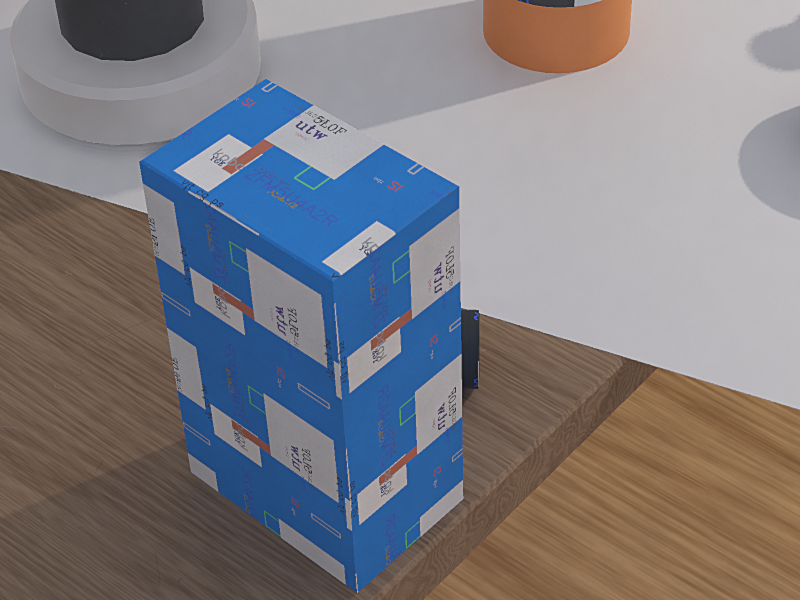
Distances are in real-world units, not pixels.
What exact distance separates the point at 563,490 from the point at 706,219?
2.674 feet

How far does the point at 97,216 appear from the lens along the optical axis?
0.866 meters

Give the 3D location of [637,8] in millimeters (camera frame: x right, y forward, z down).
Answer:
(124, 972, -153)

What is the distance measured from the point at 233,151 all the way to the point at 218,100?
26.9 centimetres

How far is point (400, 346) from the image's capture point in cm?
64.2

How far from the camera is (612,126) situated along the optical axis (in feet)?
2.958

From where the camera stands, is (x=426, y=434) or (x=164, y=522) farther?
(x=164, y=522)

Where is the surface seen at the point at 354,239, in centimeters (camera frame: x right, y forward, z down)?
(-1.5, 60.4, -2.0)

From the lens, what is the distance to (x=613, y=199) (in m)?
0.863

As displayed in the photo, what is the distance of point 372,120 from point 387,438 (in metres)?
0.282

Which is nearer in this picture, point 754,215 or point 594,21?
point 754,215

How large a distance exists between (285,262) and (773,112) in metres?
0.381

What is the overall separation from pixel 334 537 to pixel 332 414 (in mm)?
71

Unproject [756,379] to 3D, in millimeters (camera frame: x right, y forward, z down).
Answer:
(149, 777, 33)

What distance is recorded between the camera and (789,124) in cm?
89.8

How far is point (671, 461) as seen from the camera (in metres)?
1.660

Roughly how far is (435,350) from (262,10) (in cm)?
37.2

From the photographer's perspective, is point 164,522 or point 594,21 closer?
point 164,522

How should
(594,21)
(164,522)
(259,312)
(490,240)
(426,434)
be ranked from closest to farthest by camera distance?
(259,312), (426,434), (164,522), (490,240), (594,21)

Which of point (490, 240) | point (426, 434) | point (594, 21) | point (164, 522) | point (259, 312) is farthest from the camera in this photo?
point (594, 21)

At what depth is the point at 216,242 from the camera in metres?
0.630

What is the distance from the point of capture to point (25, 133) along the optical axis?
35.92 inches

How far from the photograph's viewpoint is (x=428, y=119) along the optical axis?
35.84 inches
